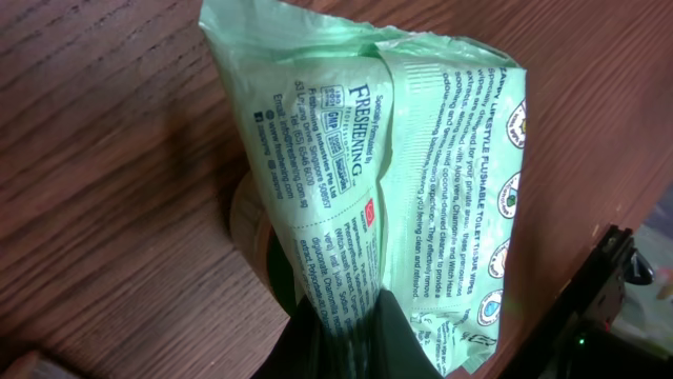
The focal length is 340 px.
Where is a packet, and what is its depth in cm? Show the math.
Location: (380, 111)
Endpoints: (325, 328), (371, 25)
Size in pixels = sqrt((371 - 325)**2 + (328 - 25)**2) = 306 px
Real size ~ 6.7 cm
Distance from the camera = focal length * real size / size in pixels = 340 * 6.7 / 306 = 7.4 cm
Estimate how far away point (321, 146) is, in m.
0.063
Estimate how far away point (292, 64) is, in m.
0.066
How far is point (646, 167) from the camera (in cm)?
41.4
